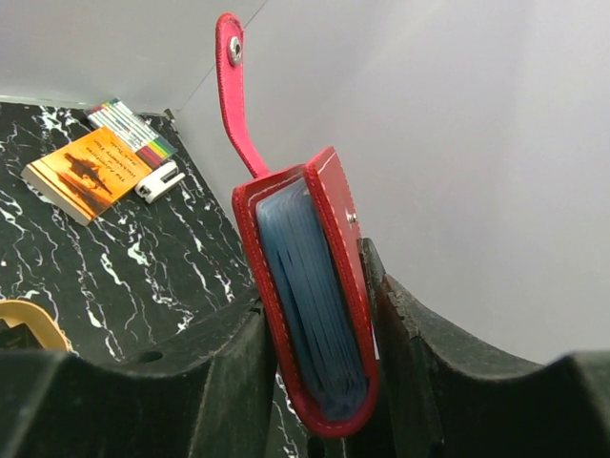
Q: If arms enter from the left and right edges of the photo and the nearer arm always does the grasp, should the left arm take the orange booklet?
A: yes
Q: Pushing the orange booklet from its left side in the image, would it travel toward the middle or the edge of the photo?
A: the middle
